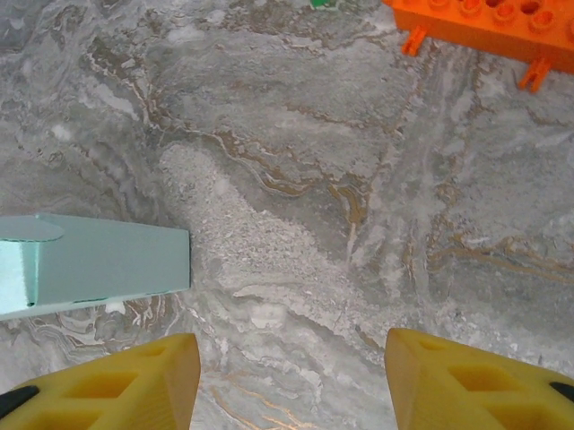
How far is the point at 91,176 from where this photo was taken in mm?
303

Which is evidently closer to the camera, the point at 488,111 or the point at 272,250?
the point at 488,111

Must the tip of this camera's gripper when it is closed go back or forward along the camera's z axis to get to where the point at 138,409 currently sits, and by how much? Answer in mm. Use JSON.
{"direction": "back", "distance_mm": 33}

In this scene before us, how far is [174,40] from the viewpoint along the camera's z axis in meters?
0.284

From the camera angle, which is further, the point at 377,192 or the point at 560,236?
the point at 377,192

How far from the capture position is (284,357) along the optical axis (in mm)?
206

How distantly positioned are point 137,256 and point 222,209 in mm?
64

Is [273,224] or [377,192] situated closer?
[377,192]

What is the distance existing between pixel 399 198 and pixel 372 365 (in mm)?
90

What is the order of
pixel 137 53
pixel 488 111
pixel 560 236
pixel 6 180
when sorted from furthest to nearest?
pixel 6 180 > pixel 137 53 > pixel 488 111 > pixel 560 236

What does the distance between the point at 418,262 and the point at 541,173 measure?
0.233 ft

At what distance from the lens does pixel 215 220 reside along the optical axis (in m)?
0.241

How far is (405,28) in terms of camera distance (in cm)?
20.1

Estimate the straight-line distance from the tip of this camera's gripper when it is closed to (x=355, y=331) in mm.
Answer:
108

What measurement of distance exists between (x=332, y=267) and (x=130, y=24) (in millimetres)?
284

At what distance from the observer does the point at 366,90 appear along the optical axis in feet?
0.684

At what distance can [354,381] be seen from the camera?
0.187 metres

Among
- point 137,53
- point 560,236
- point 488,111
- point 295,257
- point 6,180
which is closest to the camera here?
point 560,236

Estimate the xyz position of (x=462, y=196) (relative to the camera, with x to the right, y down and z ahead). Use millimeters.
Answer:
(89, -10, 178)

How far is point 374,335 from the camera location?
0.186m

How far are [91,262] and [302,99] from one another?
15.5 cm

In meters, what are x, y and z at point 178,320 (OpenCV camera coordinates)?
(-0.076, 0.073, 0.242)

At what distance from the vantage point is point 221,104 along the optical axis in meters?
0.254

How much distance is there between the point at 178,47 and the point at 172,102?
47 mm

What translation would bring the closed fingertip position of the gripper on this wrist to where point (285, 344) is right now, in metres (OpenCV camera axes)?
(-0.003, 0.041, 0.113)

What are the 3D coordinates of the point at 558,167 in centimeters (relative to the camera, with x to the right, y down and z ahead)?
(12.7, -2.3, 16.3)

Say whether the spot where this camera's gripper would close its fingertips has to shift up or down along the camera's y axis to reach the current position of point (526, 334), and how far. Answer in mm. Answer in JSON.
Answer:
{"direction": "down", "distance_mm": 19}
